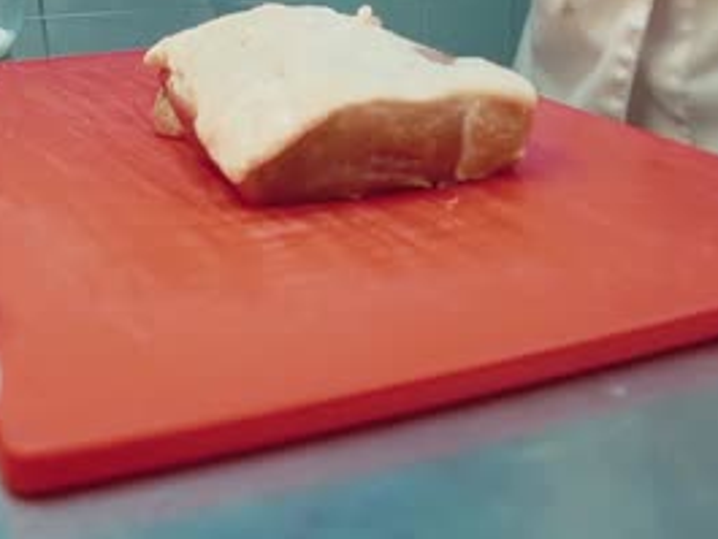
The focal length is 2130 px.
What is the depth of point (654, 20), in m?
1.374
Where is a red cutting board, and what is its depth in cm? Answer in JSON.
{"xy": [340, 280], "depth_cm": 94.6}
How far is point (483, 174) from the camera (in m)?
1.088
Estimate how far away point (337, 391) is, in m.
0.835
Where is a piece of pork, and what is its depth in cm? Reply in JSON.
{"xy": [334, 104], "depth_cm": 104.0}
